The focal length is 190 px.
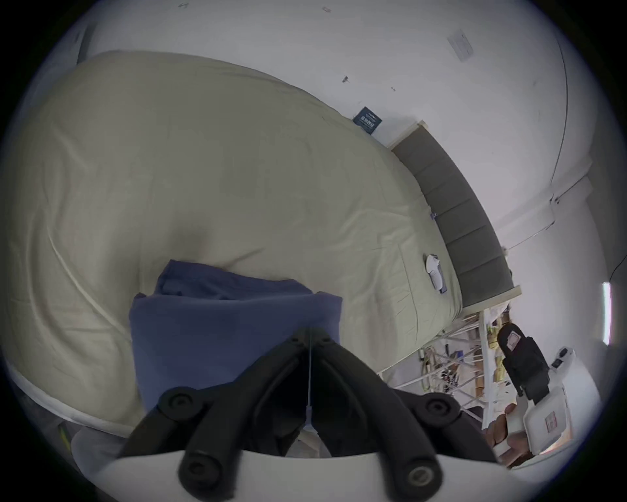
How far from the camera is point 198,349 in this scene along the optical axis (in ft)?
0.426

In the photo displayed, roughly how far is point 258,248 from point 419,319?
0.448 meters

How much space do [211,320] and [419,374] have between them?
166.9 centimetres

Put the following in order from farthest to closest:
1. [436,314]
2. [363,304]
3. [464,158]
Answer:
[464,158]
[436,314]
[363,304]

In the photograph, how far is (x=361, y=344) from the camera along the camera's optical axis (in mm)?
283

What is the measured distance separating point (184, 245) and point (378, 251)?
0.382 m

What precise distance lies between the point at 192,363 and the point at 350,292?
0.845 ft

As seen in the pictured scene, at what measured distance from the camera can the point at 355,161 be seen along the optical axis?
0.564 m

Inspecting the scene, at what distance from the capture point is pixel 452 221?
2.509 feet

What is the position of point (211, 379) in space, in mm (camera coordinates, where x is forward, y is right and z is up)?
(125, -93, -116)

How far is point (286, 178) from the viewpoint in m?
0.326

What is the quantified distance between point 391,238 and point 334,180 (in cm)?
22.2

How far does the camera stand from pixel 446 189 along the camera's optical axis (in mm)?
797

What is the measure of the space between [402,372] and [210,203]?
1.446 meters

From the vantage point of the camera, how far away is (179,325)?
131 mm

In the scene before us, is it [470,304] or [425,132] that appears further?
[425,132]

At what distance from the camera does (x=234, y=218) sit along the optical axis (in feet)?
0.757

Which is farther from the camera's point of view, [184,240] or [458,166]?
[458,166]

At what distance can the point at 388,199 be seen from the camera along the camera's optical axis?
590 millimetres

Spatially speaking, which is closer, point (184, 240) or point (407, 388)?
point (184, 240)

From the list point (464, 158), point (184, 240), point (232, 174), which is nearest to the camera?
point (184, 240)

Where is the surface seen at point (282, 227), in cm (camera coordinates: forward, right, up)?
(27.5, -4.7, 3.6)

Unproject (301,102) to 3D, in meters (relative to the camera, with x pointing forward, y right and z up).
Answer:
(0.573, -0.050, 0.584)
